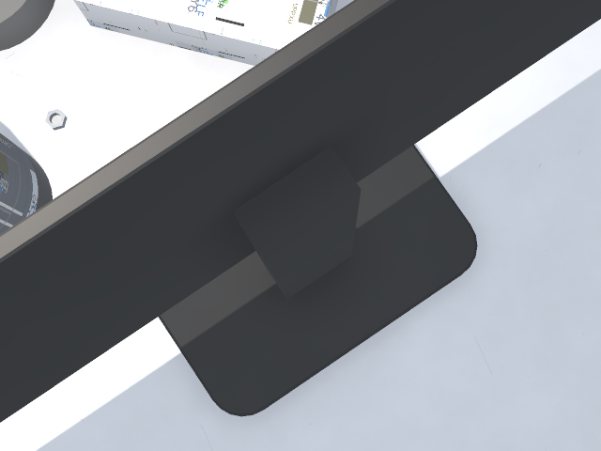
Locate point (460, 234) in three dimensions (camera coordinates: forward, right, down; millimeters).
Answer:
(775, 113, 6)

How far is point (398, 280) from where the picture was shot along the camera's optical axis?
77.2 cm

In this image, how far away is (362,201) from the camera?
0.781 meters

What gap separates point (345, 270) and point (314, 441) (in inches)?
4.79

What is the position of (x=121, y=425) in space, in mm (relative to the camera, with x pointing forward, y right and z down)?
(773, -126, 141)

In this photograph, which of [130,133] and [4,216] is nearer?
[4,216]

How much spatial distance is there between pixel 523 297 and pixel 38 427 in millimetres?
356

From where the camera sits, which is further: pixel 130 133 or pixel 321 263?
pixel 130 133

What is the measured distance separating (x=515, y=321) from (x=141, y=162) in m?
0.471

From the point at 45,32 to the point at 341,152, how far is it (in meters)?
0.353

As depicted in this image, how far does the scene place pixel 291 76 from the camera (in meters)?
0.371

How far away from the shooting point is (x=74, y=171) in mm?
800

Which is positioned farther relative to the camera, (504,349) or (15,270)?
(504,349)

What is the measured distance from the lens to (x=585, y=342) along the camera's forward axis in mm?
772

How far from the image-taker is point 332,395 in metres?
0.772

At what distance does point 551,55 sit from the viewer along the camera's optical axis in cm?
80.2

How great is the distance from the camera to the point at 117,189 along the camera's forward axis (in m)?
0.364
